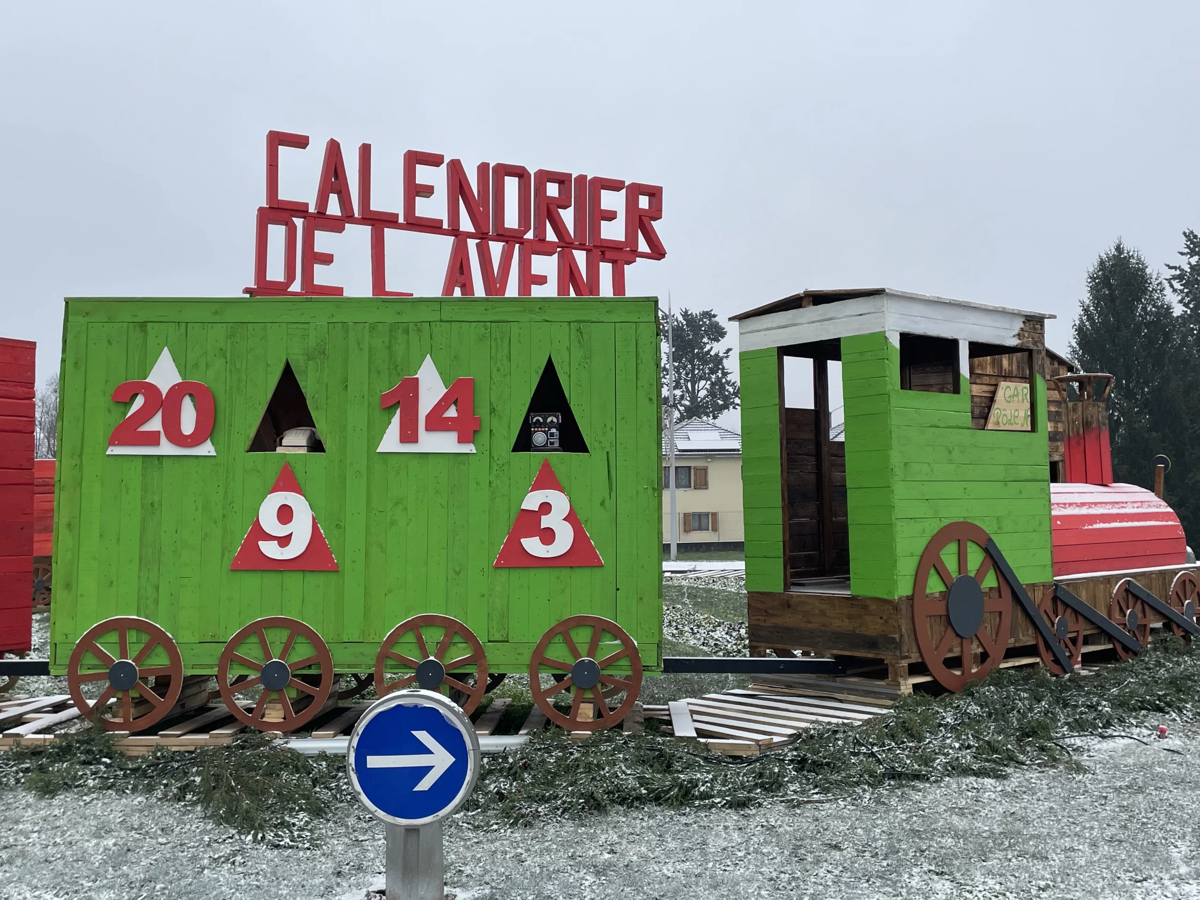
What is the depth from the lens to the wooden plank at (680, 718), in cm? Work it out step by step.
Edges: (678, 700), (686, 737)
Real span parallel to the image plane ≈ 28.7 cm
Apparent span = √((686 - 678)² + (737 - 700)²) = 38 px
Focal length ≈ 910 px
Distance from the camera = focal length · real span / apparent span = 910 · 28.7 / 38 = 687.3 cm
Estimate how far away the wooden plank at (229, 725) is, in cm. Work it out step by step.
Edges: (203, 715), (246, 726)
Real span parallel to the image plane ≈ 32.4 cm
Apparent span = √((246 - 203)² + (726 - 715)²) = 44 px
Distance from the camera = focal length · real span / apparent span = 910 · 32.4 / 44 = 670.1 cm
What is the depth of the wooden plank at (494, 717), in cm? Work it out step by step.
Edges: (505, 698), (479, 735)
Real span parallel to the image plane ≈ 35.7 cm
Apparent span = √((505 - 479)² + (735 - 698)²) = 45 px
Distance from the camera = focal length · real span / apparent span = 910 · 35.7 / 45 = 721.9 cm
